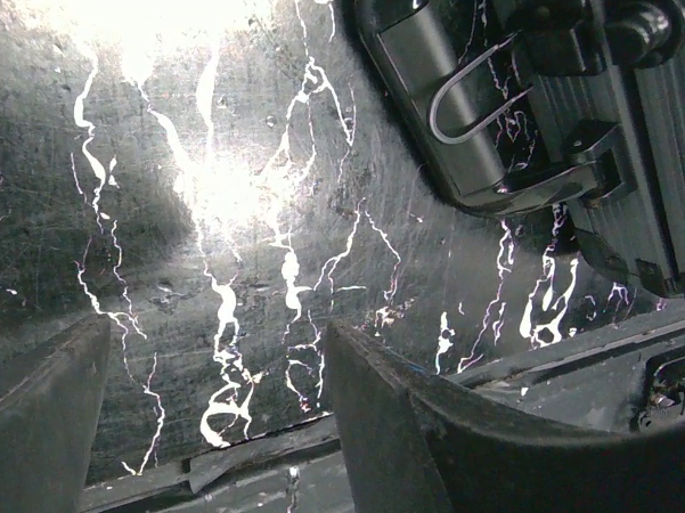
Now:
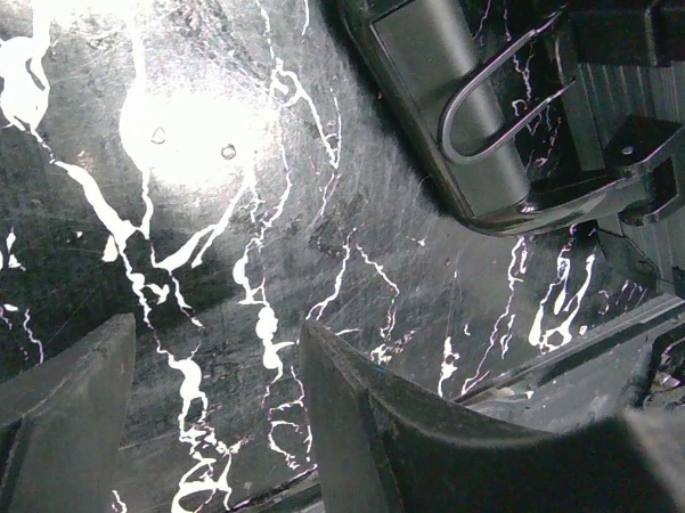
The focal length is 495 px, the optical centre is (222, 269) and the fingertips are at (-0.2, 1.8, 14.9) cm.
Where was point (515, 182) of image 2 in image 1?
[491, 167]
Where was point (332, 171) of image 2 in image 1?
[347, 147]
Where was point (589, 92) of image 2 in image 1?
[551, 104]
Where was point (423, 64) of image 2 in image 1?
[416, 65]
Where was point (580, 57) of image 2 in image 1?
[534, 67]
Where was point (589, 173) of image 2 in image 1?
[552, 164]
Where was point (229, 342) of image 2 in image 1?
[260, 277]
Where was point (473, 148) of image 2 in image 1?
[456, 133]
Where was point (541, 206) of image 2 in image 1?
[514, 188]
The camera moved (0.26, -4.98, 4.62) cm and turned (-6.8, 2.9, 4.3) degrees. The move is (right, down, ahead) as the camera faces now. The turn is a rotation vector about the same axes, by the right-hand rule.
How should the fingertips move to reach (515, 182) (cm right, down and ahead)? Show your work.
In image 1: (491, 167)
Lens distortion: small
With the camera's turn undone = (491, 167) rotated by (6.8, -2.9, -4.3) degrees = (457, 88)
Parallax in y = 88 - 182 = -94 px
Pixels from centre = 88 - 269 = -181 px
Depth = (focal length · move down - pixels from centre · move ahead) / parallax = (495 · (-4.98) - (-181) · 4.62) / (-94) = (-2465.1 - (-836.22)) / (-94) = -1628.88 / (-94) = 17.3 cm
Right of the camera ≈ 10.4 cm
Down from the camera ≈ -3.1 cm
Offset = (right, down, depth) - fingertips = (10.4, -3.1, 17.3) - (-0.2, 1.8, 14.9) = (10.6, -4.9, 2.4) cm
Between the fingers? no
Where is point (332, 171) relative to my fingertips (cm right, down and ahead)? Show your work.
In image 1: (347, 147)
Lens distortion: small
With the camera's turn undone = (347, 147) rotated by (6.8, -2.9, -4.3) degrees = (313, 76)
Parallax in y = 76 - 171 = -95 px
Pixels from centre = 76 - 269 = -193 px
Depth = (focal length · move down - pixels from centre · move ahead) / parallax = (495 · (-4.98) - (-193) · 4.62) / (-95) = (-2465.1 - (-891.66)) / (-95) = -1573.44 / (-95) = 16.6 cm
Right of the camera = (x - centre x) · depth / focal length = (332 - 222) · 16.6 / 495 = 3.7 cm
Down from the camera = (y - centre y) · depth / focal length = (171 - 269) · 16.6 / 495 = -3.3 cm
Offset = (right, down, depth) - fingertips = (3.7, -3.3, 16.6) - (-0.2, 1.8, 14.9) = (3.9, -5.1, 1.7) cm
Between the fingers? no
